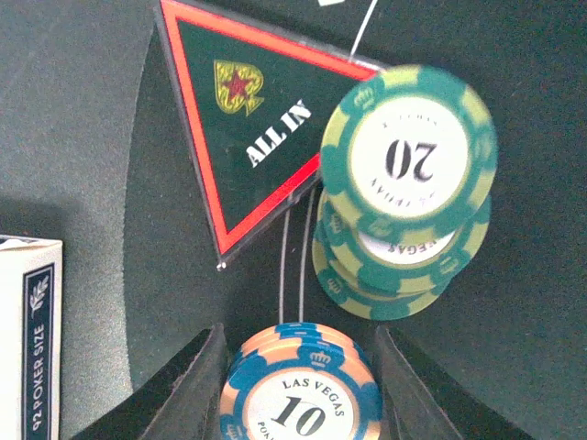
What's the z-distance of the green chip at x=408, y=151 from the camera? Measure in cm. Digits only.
8
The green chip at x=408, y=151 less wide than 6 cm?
Yes.
